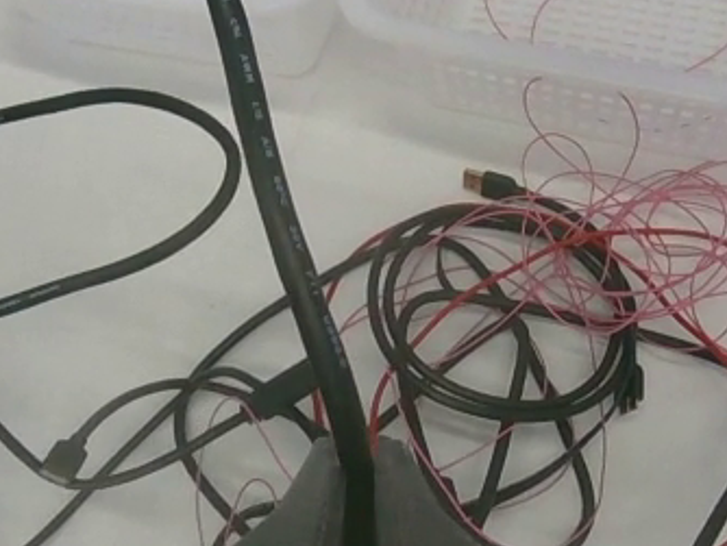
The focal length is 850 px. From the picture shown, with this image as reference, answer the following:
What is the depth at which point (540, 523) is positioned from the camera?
0.421 m

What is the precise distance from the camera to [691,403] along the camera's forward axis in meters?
0.441

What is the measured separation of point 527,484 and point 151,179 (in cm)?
30.1

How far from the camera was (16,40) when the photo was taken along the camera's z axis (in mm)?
622

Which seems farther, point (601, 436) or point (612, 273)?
point (612, 273)

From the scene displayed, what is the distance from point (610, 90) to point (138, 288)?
28.8 centimetres

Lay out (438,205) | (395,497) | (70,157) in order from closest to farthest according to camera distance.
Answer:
(395,497)
(438,205)
(70,157)

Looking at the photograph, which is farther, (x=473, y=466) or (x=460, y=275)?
(x=460, y=275)

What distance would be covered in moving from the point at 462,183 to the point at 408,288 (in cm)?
7.6

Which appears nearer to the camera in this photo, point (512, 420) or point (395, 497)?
point (395, 497)

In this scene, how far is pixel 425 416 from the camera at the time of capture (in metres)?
0.454

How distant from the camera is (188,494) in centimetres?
45.0

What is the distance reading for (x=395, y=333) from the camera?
18.21 inches

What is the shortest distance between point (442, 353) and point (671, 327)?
0.125 m

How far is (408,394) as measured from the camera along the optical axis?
45.3 centimetres

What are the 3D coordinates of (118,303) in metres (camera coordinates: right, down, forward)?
(-0.145, 0.018, 0.511)

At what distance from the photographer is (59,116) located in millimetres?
585

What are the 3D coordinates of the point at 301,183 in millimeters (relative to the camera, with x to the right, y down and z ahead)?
(-37, -55, 535)

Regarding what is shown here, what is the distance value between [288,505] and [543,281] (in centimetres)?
39.4

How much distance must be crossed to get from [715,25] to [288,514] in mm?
532

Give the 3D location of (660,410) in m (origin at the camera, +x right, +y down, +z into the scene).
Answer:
(0.157, 0.071, 0.442)

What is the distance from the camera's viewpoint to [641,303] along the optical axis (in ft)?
1.542

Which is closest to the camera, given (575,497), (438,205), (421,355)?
(575,497)
